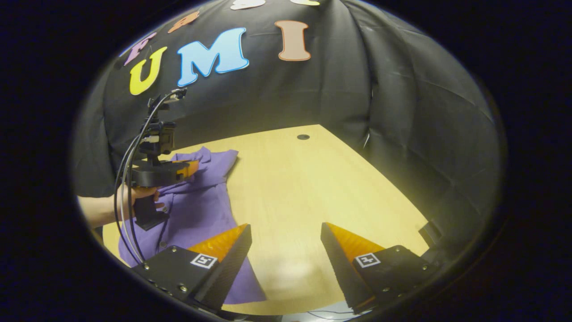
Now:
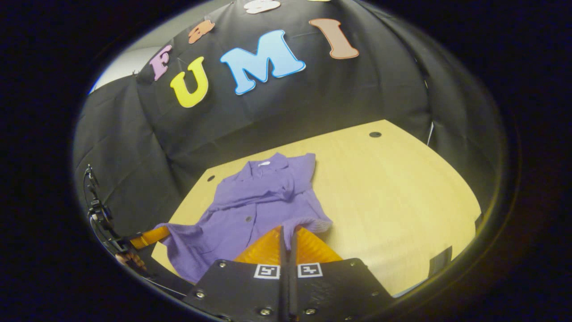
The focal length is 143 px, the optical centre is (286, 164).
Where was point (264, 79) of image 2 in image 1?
[206, 74]
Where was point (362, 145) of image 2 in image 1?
[287, 146]
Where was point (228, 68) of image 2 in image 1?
[180, 60]
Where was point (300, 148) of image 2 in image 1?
[228, 144]
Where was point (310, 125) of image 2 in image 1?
[240, 123]
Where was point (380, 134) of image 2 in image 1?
[308, 137]
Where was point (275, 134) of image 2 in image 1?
[205, 129]
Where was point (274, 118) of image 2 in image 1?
[206, 112]
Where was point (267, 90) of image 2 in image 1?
[206, 84]
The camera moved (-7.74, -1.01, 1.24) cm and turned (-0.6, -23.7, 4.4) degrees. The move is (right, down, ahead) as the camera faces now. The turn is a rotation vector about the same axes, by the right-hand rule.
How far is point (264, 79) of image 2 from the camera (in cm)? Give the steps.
Same point in image 1: (206, 74)
Lens distortion: too large to triangulate
Depth ≈ 52.4 cm
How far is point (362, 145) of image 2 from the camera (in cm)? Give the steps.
Same point in image 1: (287, 146)
Lens distortion: too large to triangulate
Depth ≈ 49.6 cm
